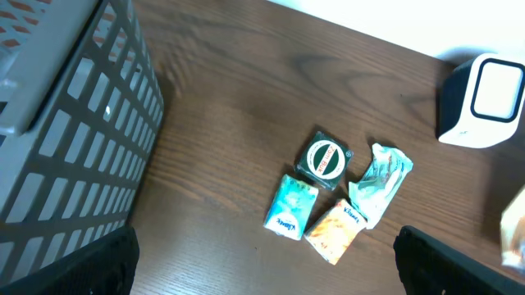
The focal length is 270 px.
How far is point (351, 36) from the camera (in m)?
0.460
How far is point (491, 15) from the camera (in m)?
0.366
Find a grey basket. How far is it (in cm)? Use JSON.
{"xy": [83, 102], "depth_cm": 16.2}
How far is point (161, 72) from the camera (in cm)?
41.0
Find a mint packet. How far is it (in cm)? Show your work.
Position in the image: (296, 195)
Opposite edges: (281, 234), (302, 181)
Size in pixels = √((302 - 281)² + (234 - 181)²) = 57 px
True size ≈ 7.6 cm
Depth = focal length × true size / size in pixels = 270 × 7.6 / 57 = 36.0 cm
